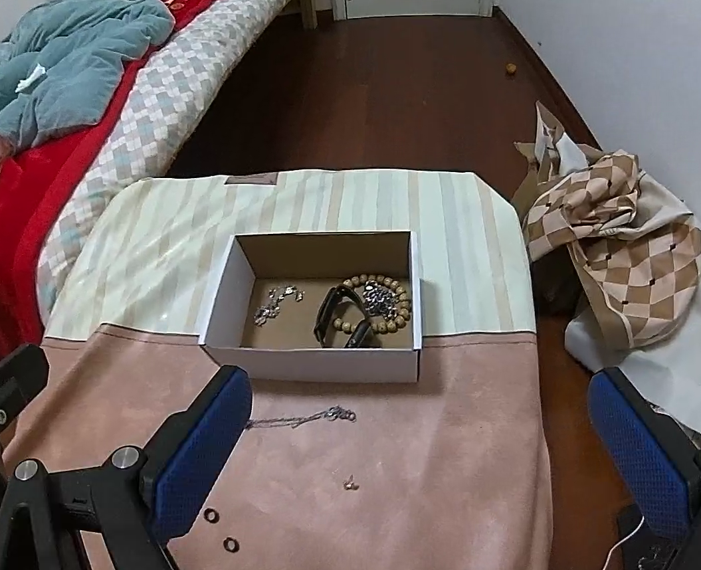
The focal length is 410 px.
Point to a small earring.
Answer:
[349,482]

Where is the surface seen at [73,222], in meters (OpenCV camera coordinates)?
(-0.426, -0.082, 0.513)

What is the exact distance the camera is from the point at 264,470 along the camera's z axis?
32.7 centimetres

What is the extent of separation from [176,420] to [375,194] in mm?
439

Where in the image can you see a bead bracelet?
(385, 300)

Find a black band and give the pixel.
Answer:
[331, 309]

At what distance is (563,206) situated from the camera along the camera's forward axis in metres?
0.646

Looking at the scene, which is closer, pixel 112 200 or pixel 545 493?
pixel 545 493

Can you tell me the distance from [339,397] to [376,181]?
280 millimetres

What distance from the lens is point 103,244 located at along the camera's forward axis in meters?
0.503

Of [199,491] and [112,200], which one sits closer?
[199,491]

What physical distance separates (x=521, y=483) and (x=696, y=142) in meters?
0.806

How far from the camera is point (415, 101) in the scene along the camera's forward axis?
1.421 meters

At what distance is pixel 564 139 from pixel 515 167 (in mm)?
322

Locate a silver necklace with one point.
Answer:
(296,422)

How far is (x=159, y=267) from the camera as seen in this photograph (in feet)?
1.518

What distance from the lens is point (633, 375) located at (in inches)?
23.56

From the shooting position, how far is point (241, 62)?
1800 mm

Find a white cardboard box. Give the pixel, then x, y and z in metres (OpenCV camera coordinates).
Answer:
[315,363], at (-0.029, 0.064, 0.330)

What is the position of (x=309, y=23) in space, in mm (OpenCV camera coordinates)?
(-285, -1452, 1969)

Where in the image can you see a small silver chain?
(276, 302)

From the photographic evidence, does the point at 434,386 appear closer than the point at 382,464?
No

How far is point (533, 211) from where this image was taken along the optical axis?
75.1cm
